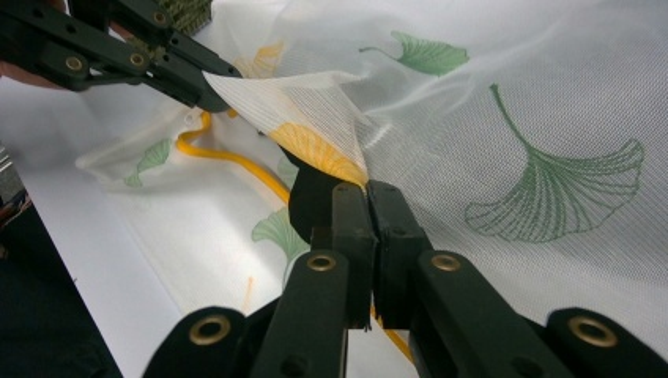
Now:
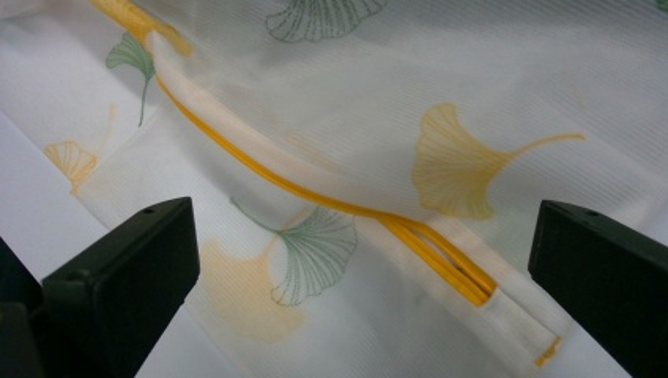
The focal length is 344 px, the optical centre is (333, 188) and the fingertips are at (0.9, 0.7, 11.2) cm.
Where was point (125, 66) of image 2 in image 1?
[267, 242]
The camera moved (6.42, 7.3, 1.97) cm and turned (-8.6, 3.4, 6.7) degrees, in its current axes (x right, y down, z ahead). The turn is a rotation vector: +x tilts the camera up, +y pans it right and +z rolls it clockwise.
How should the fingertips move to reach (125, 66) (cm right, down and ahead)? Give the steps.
Same point in image 1: (267, 242)
Lens distortion: small
Without the rotation = (267, 242) rotated by (8.6, -3.4, -6.7) degrees = (250, 199)
Parallax in y = 199 - 66 = 133 px
Pixels from centre = 199 - 188 = 11 px
Depth = (focal length * move down - pixels from centre * move ahead) / parallax = (344 * 7.3 - 11 * 1.97) / 133 = (2511.2 - 21.67) / 133 = 2489.53 / 133 = 18.7 cm
Right of the camera ~ -11.5 cm
Down from the camera ~ -6.7 cm
Offset = (right, down, depth) - fingertips = (-11.5, -6.7, 18.7) - (0.9, 0.7, 11.2) = (-12.4, -7.4, 7.5) cm
If I closed now, would that point be between the fingertips? no
